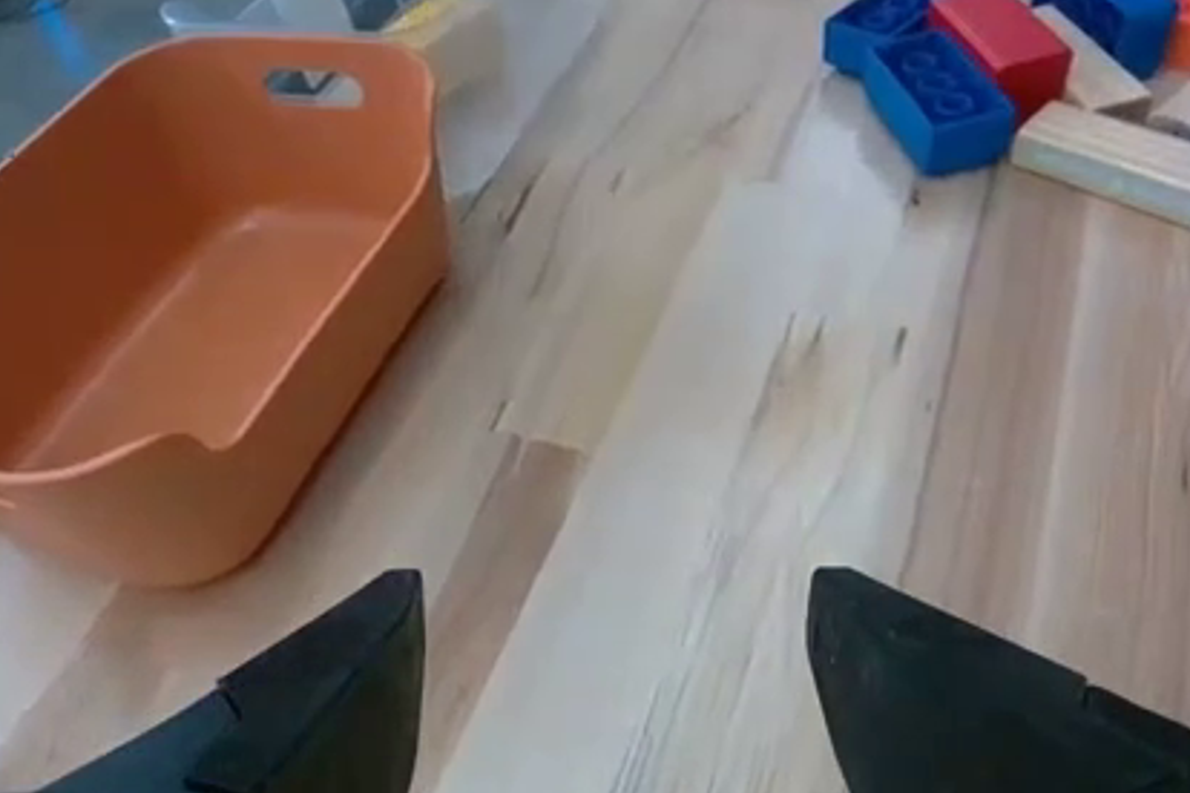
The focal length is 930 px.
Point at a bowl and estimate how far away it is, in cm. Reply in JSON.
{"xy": [150, 285], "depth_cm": 38.7}
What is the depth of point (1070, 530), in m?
0.256
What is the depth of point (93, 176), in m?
0.358
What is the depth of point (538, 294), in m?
0.356
